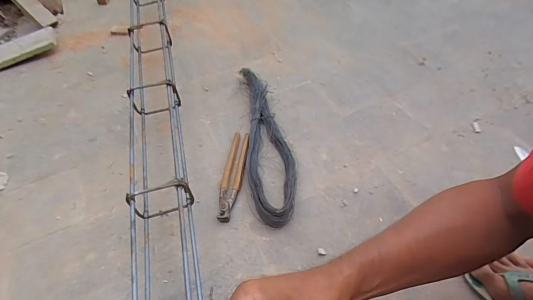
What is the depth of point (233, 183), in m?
0.677
